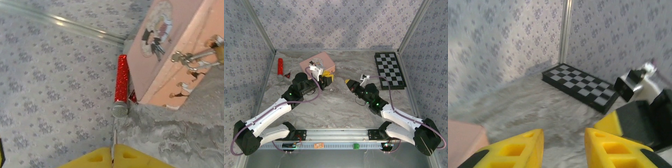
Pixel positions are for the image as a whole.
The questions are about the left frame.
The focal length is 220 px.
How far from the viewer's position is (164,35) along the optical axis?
14.86 inches

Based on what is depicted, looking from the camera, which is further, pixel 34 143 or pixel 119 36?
pixel 119 36

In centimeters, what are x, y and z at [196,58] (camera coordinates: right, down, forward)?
(14.0, -4.2, 35.2)

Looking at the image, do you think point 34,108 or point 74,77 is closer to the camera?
point 34,108

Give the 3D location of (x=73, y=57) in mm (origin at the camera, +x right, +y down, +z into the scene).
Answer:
(-152, -105, 840)

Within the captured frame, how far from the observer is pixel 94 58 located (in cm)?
87.1

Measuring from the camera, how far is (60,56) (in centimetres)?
82.2

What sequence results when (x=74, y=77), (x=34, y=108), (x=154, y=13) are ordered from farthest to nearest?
(x=74, y=77) > (x=34, y=108) > (x=154, y=13)

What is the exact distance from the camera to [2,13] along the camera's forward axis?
31.08 inches

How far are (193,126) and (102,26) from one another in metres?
0.603

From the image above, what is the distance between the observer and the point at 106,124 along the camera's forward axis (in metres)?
0.810

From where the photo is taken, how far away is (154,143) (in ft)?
1.598

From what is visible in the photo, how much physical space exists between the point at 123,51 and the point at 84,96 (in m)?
0.237

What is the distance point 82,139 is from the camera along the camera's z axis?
76.3cm

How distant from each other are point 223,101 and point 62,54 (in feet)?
2.069

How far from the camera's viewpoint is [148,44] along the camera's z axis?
1.426 ft

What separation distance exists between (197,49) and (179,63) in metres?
0.037
